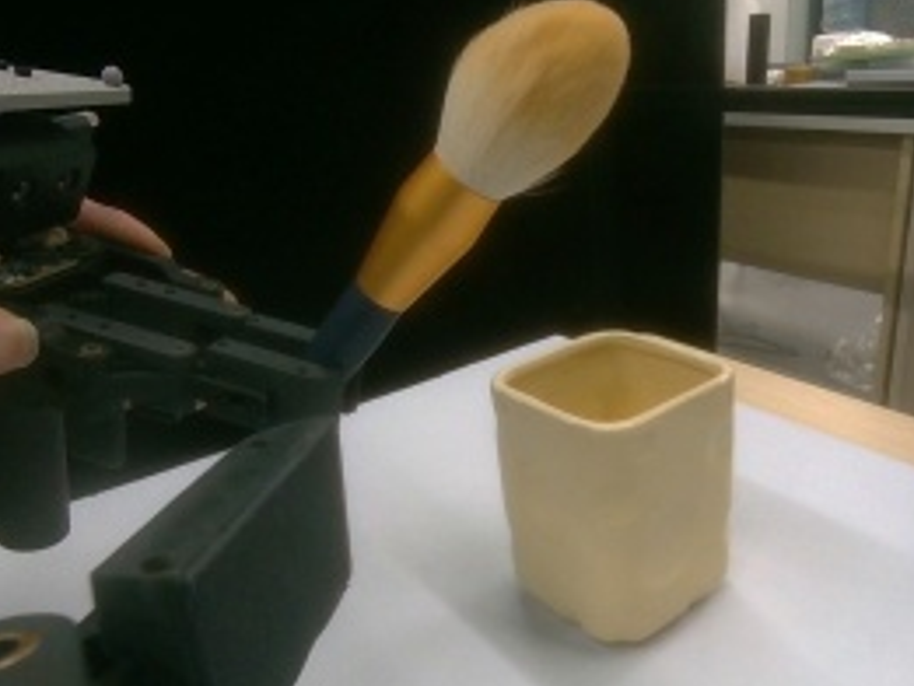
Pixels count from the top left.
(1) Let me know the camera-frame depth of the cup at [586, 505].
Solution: ~11.5 inches
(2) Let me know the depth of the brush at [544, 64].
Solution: ~6.8 inches
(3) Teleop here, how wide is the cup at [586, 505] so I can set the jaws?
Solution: ~3.8 inches
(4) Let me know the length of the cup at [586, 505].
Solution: ~5.5 inches
